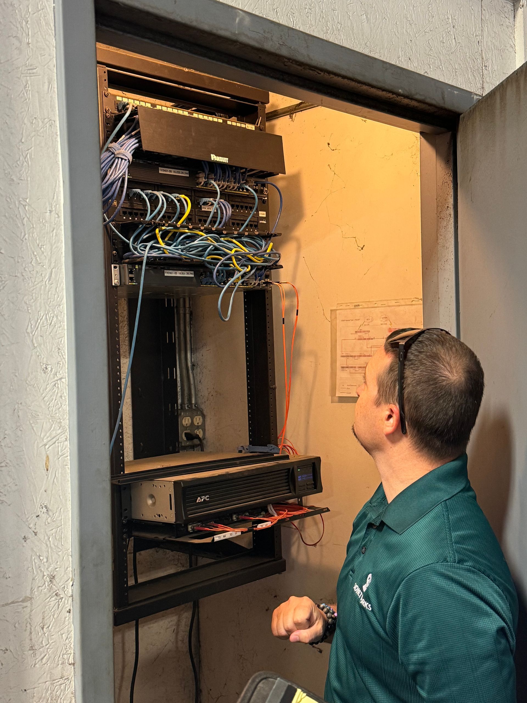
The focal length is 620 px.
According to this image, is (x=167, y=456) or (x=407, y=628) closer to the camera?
(x=407, y=628)

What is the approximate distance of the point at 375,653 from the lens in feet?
3.43

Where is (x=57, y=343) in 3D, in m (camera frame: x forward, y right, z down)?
(0.81, -0.27, -0.01)

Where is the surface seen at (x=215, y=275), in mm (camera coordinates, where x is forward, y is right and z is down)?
(1756, -138, -215)

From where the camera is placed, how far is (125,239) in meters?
1.65

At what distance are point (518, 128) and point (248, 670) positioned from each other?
2286 mm

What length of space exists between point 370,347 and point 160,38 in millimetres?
1451

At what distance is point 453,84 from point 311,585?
5.90 feet

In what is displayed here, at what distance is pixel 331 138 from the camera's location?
230cm

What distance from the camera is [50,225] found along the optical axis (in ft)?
2.64

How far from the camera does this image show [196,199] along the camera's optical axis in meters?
1.83

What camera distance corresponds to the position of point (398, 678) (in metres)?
1.01

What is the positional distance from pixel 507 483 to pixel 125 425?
1585 millimetres

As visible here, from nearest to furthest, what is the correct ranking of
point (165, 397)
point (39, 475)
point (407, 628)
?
point (39, 475)
point (407, 628)
point (165, 397)

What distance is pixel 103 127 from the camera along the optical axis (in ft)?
5.39

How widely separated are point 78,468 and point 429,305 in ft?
3.31

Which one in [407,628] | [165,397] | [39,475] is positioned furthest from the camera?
[165,397]

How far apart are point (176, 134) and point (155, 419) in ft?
3.83

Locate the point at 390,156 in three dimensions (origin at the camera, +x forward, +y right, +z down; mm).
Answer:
(2145, 441, -675)

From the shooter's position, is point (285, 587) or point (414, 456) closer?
point (414, 456)

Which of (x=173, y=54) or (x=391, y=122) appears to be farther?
(x=391, y=122)

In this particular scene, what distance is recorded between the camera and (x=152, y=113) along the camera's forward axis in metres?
1.64

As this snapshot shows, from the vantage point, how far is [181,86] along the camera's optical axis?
181 cm
